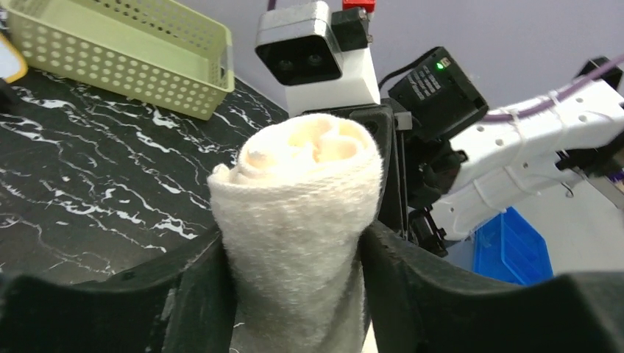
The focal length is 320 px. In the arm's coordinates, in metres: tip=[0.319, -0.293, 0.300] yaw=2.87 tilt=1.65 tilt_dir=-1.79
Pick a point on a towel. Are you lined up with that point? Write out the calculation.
Towel: at (295, 198)
Spot straight below the gripper: below the picture
Offset right in the picture ≈ -0.028 m
Offset up in the picture ≈ -0.033 m (measured in the arm's xy plane; from this camera angle, the point appears above the landing spot)
Picture right, in the arm's axes = (cos(yaw), sin(yaw)) = (cos(2.87), sin(2.87)) = (-0.963, 0.268)
Picture up, in the arm's axes = (-sin(yaw), cos(yaw)) = (-0.268, -0.963)
Move = offset right · picture right + offset up · picture up = -0.028 · (-0.963, 0.268) + (-0.033) · (-0.268, -0.963) = (0.036, 0.024) m
Goal = tip + move = (0.319, -0.293) + (0.036, 0.024) = (0.355, -0.269) m
Distance to move = √(0.036² + 0.024²) = 0.043 m
Lined up (within 0.02 m)? 0.043 ≥ 0.02, so no
